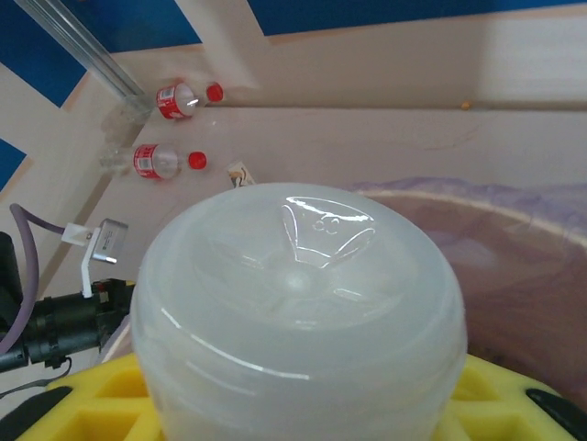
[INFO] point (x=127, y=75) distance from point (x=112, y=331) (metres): 0.621
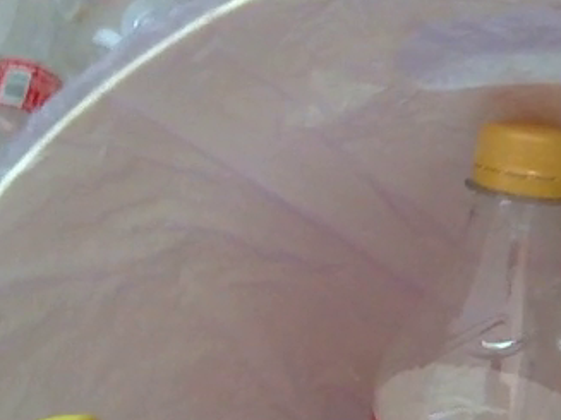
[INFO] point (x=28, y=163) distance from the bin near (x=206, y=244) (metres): 0.070
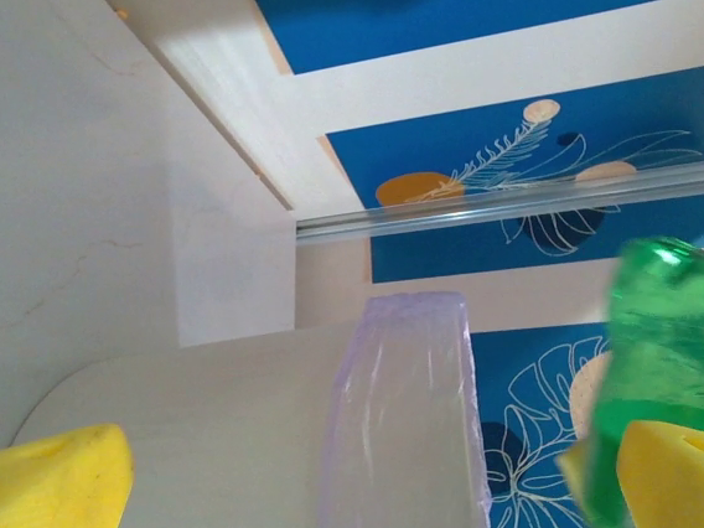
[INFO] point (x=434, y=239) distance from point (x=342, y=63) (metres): 0.425
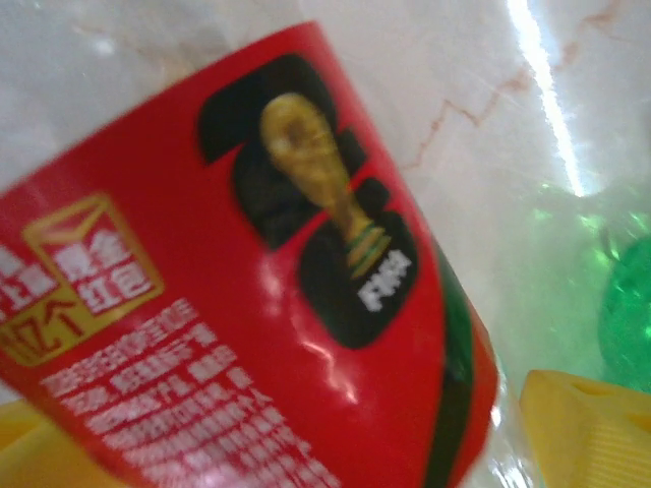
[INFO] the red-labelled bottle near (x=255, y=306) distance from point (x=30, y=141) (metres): 0.085
